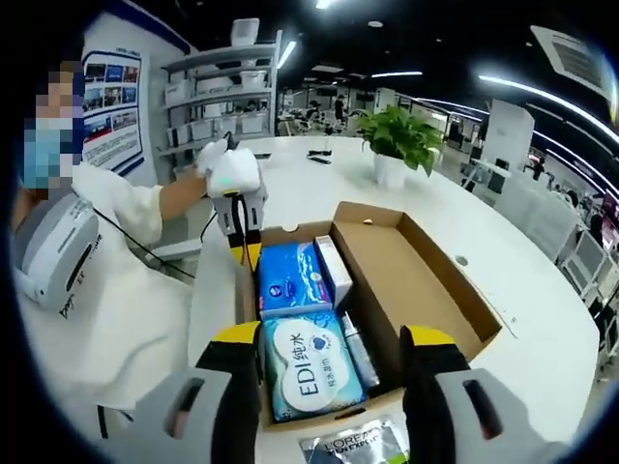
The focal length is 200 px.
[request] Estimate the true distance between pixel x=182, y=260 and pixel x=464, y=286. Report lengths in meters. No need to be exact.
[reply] 0.68m
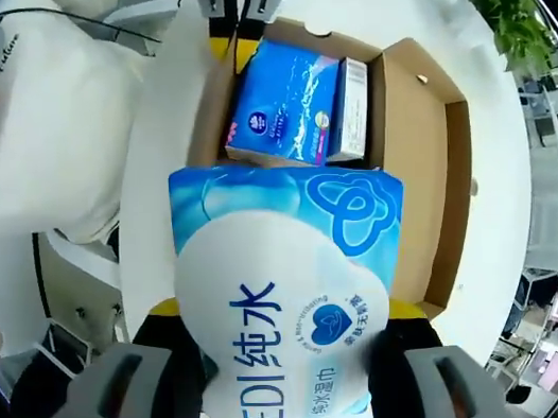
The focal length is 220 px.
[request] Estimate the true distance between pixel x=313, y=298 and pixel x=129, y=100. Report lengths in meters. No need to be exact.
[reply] 0.33m
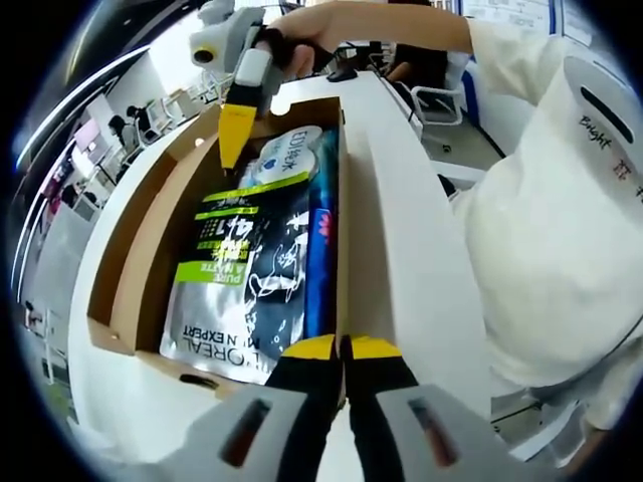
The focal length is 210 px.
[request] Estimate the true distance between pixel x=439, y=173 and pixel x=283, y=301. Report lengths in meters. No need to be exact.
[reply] 0.37m
